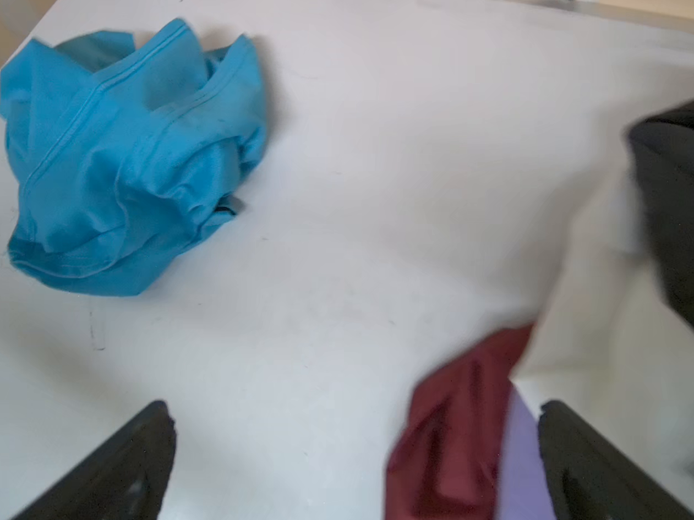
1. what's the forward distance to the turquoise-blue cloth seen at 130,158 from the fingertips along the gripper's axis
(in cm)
22.7 cm.
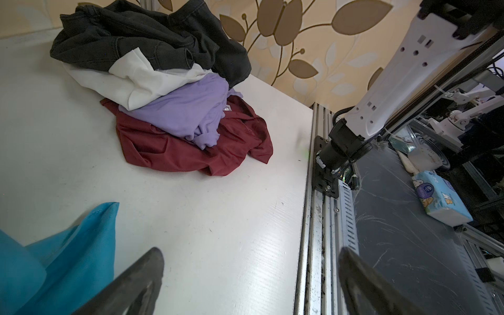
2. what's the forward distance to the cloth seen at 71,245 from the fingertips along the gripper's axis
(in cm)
8.6 cm.
